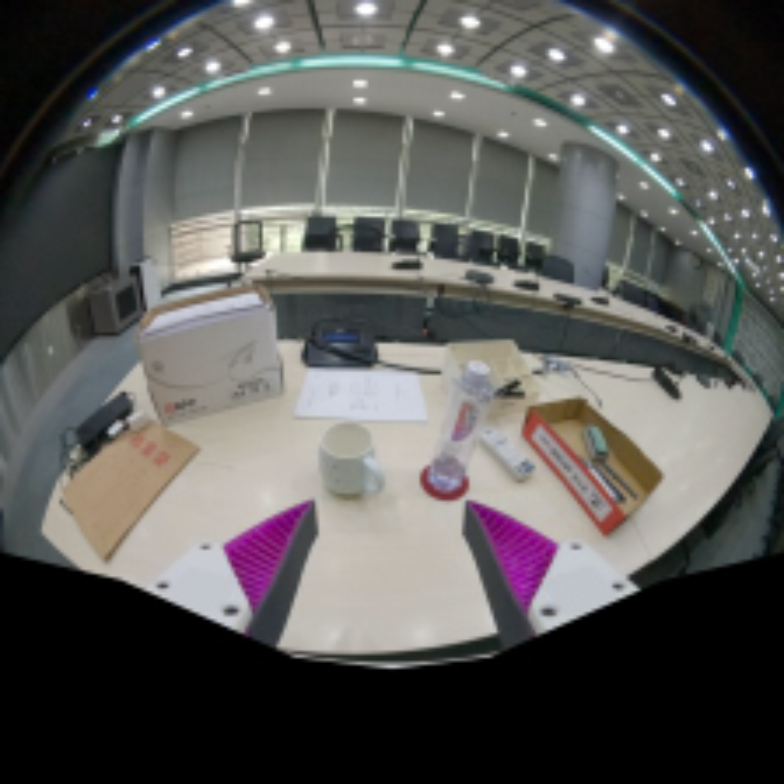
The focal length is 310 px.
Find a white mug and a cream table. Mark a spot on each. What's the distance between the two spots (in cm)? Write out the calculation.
White mug: at (348, 460), depth ≈ 43.0 cm
Cream table: at (386, 561), depth ≈ 39.4 cm
Offset in the image plane ≈ 15.8 cm
Depth offset = 43.0 − 39.4 = 3.6 cm
Total distance = √(offset in the image plane² + depth offset²) = √(15.8² + 3.6²) = 16.2 cm
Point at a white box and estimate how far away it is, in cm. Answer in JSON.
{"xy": [211, 351], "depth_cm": 53.7}
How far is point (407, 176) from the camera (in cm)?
431.7
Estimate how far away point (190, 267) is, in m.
4.026
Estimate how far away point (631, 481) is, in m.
0.538
